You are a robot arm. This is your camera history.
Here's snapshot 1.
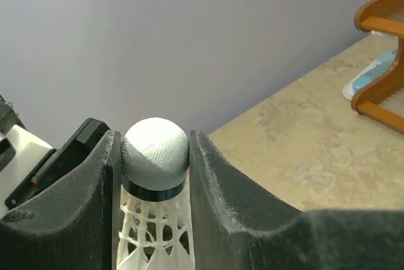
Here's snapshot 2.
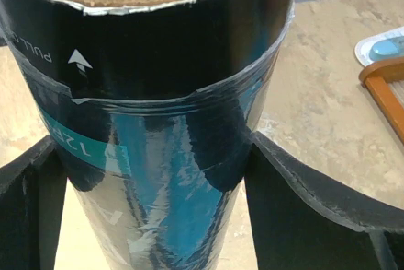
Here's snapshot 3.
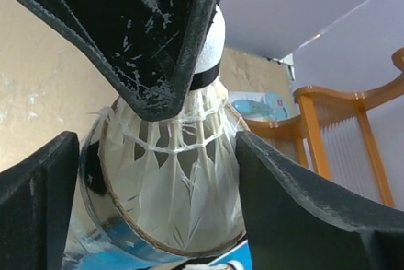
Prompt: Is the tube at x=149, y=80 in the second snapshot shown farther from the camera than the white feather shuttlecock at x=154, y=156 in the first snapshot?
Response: No.

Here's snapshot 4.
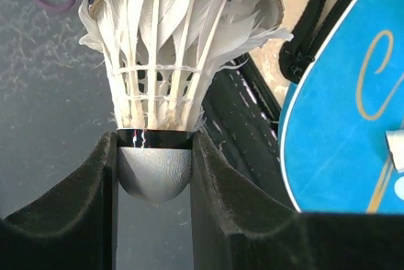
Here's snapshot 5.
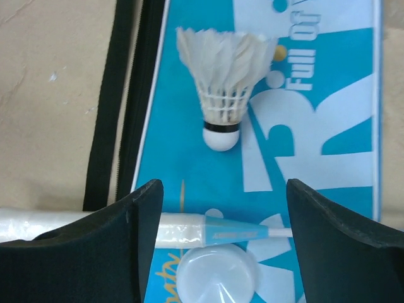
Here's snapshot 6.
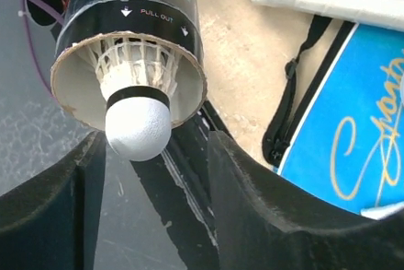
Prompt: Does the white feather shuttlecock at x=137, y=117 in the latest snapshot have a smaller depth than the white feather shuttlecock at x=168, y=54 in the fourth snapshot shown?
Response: No.

